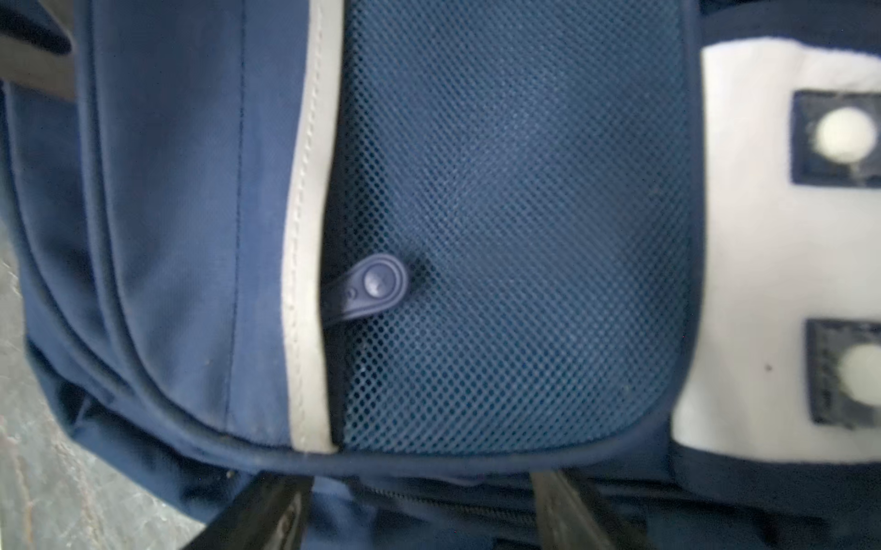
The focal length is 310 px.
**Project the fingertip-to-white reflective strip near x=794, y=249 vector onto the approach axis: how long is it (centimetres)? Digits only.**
1.4

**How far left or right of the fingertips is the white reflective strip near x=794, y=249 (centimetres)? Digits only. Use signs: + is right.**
+9.7

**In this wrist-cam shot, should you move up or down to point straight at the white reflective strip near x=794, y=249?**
up

